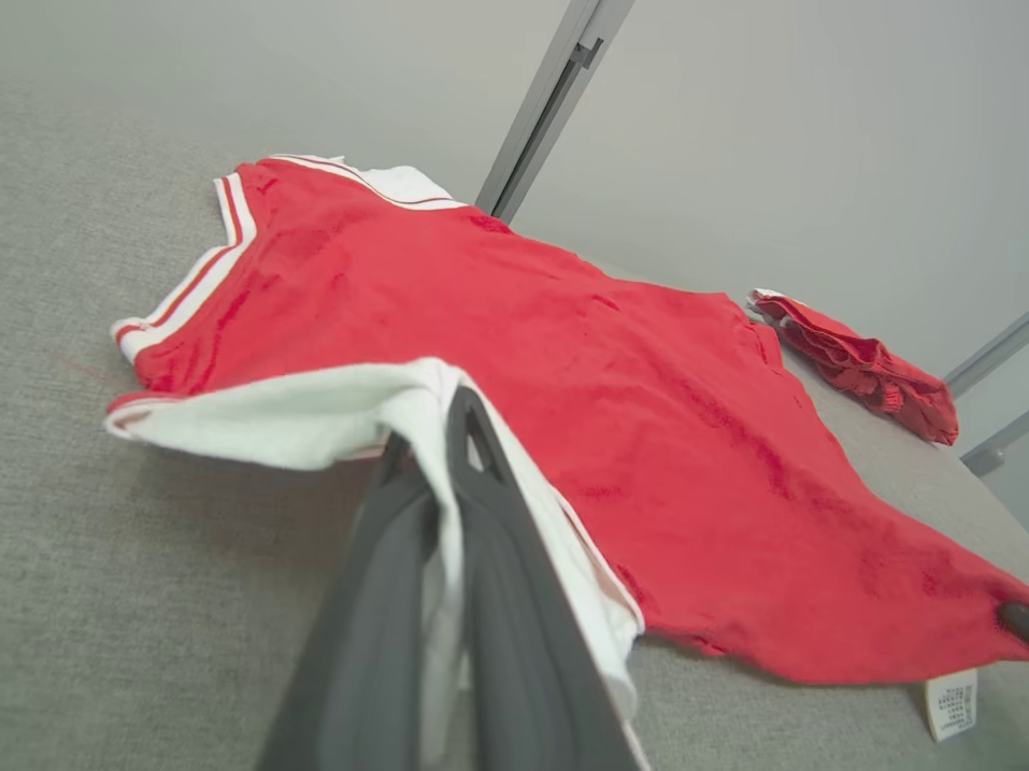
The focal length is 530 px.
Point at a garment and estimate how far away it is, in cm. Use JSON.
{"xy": [899, 390], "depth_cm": 46.1}
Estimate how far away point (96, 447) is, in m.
0.170
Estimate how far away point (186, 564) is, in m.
0.158
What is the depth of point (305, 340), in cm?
22.6
